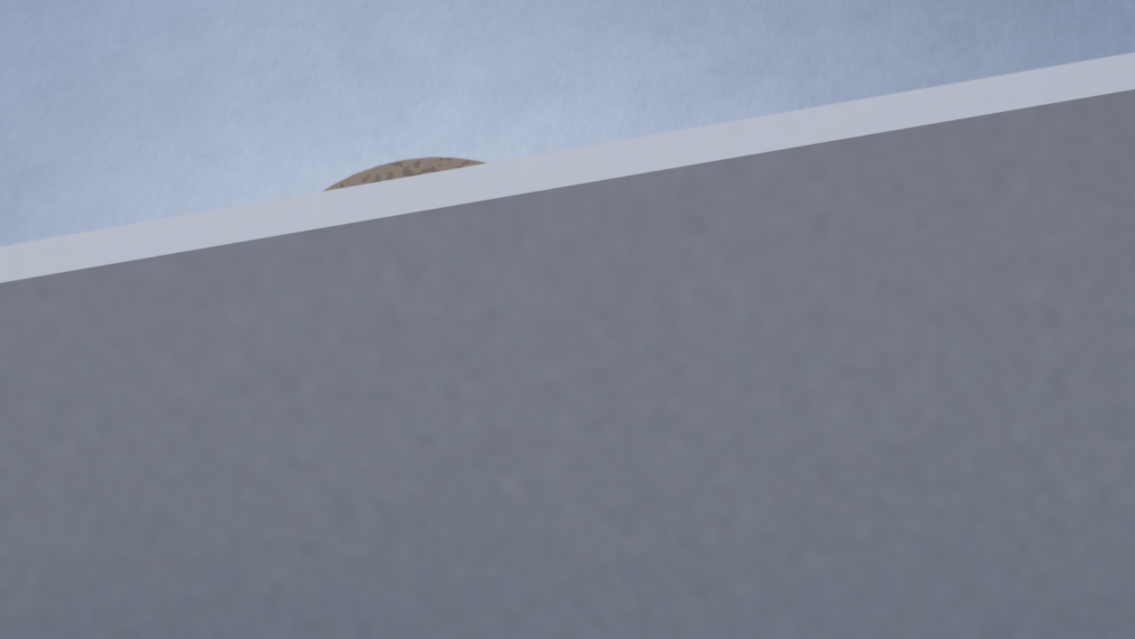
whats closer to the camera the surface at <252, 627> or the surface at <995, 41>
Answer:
The surface at <252, 627>
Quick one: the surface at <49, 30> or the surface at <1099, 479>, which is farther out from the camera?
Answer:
The surface at <49, 30>
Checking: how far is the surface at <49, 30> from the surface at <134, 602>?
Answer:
185.9 centimetres
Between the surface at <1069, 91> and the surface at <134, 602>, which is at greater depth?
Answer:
The surface at <134, 602>
